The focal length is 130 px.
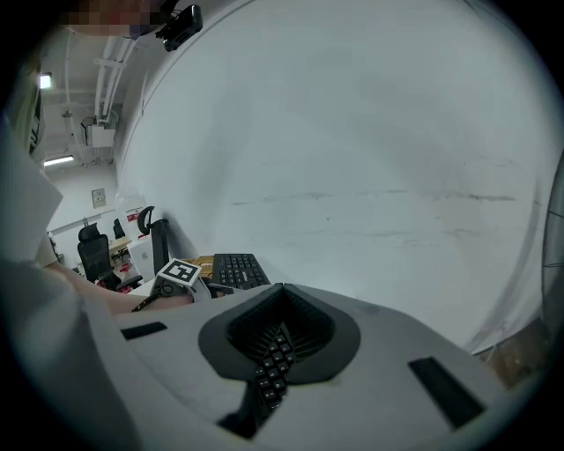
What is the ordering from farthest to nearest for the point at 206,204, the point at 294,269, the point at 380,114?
1. the point at 206,204
2. the point at 294,269
3. the point at 380,114

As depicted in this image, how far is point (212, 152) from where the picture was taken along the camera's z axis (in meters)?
0.42

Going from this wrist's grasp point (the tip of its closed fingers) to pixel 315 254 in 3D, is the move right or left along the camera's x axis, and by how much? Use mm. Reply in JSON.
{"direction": "right", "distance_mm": 105}

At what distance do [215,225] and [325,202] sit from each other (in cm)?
43.9

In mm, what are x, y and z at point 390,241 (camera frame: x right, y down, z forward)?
(280, 48, 289)

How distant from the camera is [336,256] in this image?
0.36 m

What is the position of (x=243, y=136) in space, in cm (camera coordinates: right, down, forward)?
(-12.2, -26.9, 36.3)

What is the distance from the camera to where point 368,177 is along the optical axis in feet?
0.90

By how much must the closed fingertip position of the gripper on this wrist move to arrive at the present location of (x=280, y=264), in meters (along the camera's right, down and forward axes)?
(-0.001, 0.090, 0.340)

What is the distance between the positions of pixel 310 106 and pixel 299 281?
52.7 centimetres

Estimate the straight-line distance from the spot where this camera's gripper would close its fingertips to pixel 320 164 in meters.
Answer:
0.30

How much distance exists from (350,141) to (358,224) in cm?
20.5

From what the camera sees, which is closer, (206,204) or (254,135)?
(254,135)

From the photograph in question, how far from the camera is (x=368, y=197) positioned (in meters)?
0.29

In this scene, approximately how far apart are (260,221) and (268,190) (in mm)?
104

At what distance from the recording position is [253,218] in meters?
0.43

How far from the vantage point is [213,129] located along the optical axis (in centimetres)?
39.3

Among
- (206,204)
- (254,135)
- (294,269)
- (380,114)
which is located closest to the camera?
(380,114)

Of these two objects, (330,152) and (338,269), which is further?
(338,269)

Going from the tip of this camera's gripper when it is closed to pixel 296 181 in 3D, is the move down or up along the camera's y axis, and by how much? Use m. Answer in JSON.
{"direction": "up", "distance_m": 0.167}

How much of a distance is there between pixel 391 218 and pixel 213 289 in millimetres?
426

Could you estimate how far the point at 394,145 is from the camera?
227 mm

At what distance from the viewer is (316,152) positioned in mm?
304

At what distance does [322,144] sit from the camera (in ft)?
0.96

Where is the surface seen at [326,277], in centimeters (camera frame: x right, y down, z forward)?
(13.8, 17.3, 39.2)

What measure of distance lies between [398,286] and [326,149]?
0.44 m
